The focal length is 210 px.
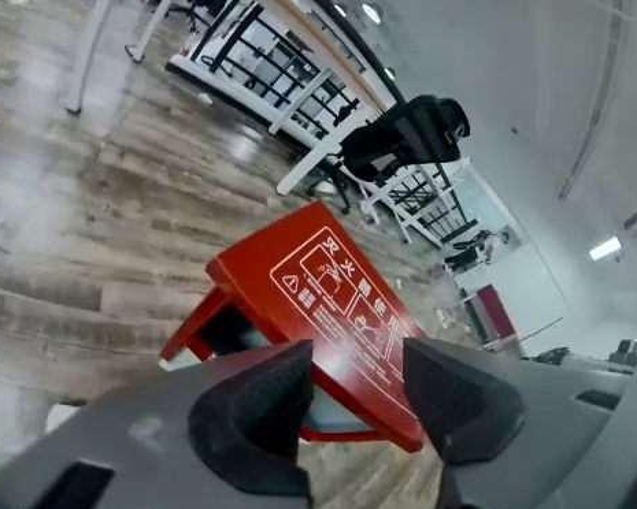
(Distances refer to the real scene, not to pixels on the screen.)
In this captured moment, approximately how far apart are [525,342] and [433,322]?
3.263 meters

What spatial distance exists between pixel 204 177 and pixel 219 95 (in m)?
0.882

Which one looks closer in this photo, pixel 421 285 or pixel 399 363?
pixel 399 363

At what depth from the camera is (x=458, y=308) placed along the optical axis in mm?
3086

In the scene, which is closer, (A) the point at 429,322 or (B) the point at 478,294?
(A) the point at 429,322

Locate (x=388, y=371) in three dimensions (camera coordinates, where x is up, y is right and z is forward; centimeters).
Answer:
(-15.9, 8.7, 24.8)

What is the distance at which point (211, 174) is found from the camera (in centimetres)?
91.2

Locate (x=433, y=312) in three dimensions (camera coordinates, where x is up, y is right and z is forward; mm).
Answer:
(-689, 1283, 2093)

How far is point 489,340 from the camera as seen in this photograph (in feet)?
11.273

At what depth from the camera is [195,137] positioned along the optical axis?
3.046 feet

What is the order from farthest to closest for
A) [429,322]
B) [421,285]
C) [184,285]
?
1. [421,285]
2. [429,322]
3. [184,285]

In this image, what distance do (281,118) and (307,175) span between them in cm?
50.1

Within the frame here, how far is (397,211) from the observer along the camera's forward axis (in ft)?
9.757

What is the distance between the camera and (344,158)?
130.3 cm

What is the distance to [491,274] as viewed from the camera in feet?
12.046

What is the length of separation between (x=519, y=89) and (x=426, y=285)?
408.9 centimetres

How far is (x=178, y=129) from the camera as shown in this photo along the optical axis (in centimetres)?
87.1

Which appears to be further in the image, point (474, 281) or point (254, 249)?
point (474, 281)

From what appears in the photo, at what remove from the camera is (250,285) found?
19.4 cm

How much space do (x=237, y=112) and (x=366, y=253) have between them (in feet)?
4.797

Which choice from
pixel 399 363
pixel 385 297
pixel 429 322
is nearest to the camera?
pixel 399 363

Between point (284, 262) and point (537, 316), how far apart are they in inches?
209.78

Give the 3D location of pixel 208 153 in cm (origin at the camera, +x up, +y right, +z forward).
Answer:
(49.4, -57.1, 95.6)
